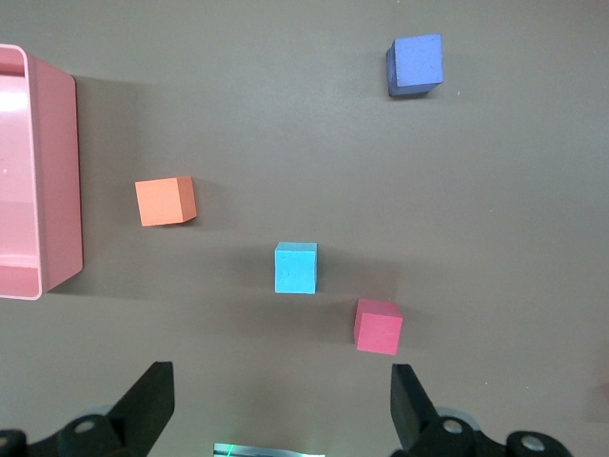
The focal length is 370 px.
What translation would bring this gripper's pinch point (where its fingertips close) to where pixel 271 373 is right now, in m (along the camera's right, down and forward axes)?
(-0.049, 0.173, 0.449)

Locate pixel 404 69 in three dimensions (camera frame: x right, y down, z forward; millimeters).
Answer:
(124, -207, 467)

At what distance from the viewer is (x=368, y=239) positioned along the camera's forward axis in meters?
0.57

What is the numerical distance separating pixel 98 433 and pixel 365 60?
1.753 feet

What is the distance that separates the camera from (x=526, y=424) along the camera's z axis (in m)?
0.61

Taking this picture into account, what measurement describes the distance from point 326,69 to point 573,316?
54.0 cm

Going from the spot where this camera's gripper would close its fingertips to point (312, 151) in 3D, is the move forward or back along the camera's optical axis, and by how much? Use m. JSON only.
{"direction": "forward", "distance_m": 0.382}

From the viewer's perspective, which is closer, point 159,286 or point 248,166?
point 248,166

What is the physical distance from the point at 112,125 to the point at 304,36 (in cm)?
31.0

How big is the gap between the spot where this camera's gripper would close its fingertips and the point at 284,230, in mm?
410

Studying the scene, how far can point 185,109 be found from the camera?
0.54 metres

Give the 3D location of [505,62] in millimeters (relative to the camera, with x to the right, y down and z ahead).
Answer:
(280, -240, 515)

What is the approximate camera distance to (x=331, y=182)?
55.3 centimetres

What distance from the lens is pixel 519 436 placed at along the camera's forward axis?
0.325 ft

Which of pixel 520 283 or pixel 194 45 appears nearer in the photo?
pixel 194 45

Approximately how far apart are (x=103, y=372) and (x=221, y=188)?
14.93 inches

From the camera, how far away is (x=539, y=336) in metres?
0.59

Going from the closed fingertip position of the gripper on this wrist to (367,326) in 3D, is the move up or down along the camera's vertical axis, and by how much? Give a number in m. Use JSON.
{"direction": "down", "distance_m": 0.071}

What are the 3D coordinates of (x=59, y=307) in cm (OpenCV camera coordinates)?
(-40.9, 12.3, 60.3)

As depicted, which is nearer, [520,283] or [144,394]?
[144,394]

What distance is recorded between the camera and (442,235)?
0.56m

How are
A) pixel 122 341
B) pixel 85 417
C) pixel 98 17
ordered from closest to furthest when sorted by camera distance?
1. pixel 85 417
2. pixel 98 17
3. pixel 122 341

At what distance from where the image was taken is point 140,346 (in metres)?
0.61

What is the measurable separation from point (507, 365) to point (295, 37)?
60.5cm

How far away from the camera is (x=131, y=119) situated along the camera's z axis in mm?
545

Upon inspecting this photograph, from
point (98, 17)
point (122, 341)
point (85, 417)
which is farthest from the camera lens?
point (122, 341)

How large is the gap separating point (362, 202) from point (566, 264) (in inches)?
13.06
